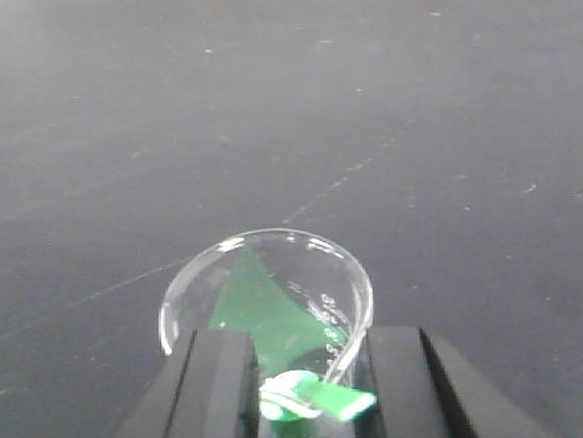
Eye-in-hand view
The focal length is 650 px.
Prompt: Give me the depth of the spot at (414, 233).
Options: 25.3 centimetres | 38.0 centimetres
Response: 25.3 centimetres

Prompt: Relative to the spot at (418, 209), how far back does the spot at (73, 28) sit?
Options: 16.1 centimetres | 8.5 centimetres
Response: 16.1 centimetres

Prompt: Give the 3D distance separating the spot at (418, 209) and the spot at (414, 233).
Response: 1.4 centimetres.

Prompt: Which of the spot at (501, 388) or the spot at (130, 197) is the shorter distance from the camera?
Options: the spot at (501, 388) | the spot at (130, 197)
Response: the spot at (501, 388)

